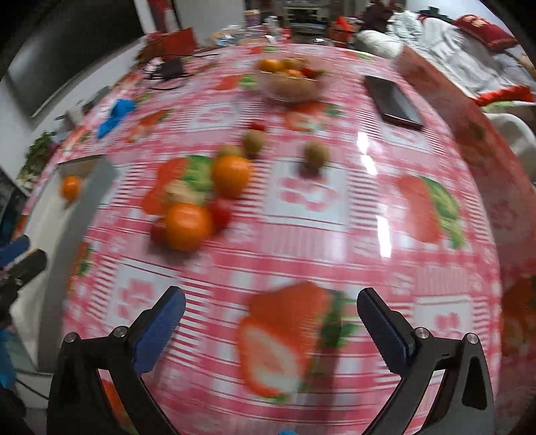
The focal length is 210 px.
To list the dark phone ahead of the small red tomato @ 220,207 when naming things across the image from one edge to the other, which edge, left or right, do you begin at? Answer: right
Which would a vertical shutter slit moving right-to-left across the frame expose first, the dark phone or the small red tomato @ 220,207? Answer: the dark phone
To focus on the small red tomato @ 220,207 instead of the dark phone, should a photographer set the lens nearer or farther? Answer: nearer
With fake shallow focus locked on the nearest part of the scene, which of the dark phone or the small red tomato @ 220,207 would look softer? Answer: the dark phone
